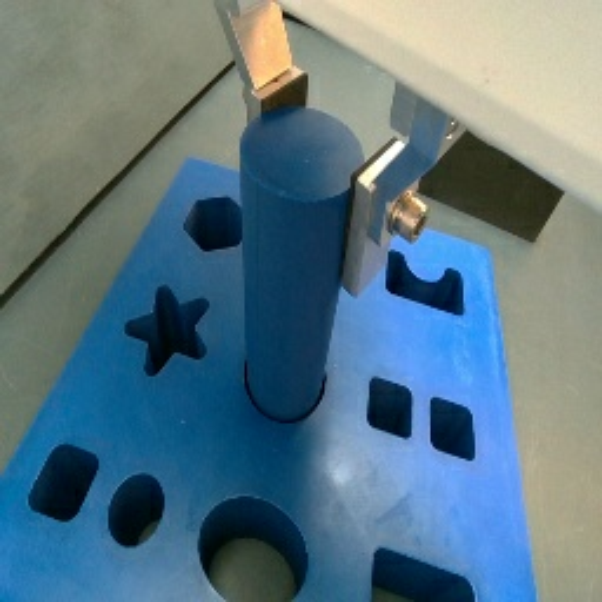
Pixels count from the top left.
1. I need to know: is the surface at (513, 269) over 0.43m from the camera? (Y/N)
N
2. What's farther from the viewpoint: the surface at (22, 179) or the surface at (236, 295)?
surface at (22, 179)
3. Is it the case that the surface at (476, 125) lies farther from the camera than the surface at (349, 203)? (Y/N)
N
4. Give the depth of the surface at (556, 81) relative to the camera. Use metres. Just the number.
0.060
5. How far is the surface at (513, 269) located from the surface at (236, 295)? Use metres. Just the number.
0.260
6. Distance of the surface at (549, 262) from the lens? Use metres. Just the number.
0.341
